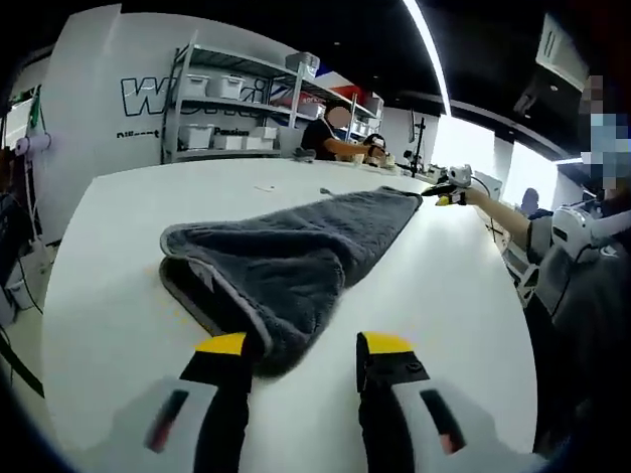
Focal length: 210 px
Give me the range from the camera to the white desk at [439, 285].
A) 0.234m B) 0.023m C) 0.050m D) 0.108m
A
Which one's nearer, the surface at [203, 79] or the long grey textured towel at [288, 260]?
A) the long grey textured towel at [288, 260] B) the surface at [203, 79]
A
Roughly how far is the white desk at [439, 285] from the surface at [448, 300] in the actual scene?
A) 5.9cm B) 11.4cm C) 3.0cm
C
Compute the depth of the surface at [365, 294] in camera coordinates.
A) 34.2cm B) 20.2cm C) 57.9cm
B
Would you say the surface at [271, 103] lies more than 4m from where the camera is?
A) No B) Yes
A
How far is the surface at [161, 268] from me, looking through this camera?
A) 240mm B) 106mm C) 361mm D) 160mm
D
